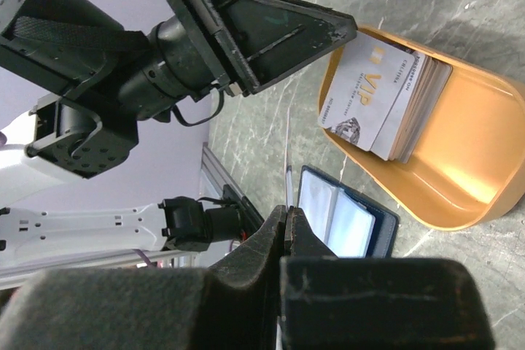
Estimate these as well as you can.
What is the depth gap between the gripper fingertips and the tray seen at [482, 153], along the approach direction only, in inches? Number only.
2.8

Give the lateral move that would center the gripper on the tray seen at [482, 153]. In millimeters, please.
right: 131

